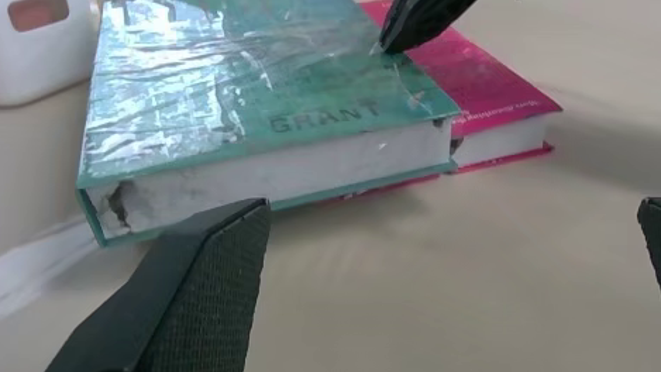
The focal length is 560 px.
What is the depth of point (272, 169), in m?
0.234
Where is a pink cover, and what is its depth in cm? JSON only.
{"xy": [493, 99], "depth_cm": 31.5}
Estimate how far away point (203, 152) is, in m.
0.221
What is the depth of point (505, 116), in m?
0.304
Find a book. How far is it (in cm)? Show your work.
Location: (237, 92)
Edge pixels: (86, 127), (409, 58)
Size in pixels = √((409 − 86)² + (127 − 58)²) = 330 px
Actual size ≈ 16.1 cm
Distance = focal length × actual size ÷ size in pixels = 560 × 16.1 ÷ 330 = 27.3 cm
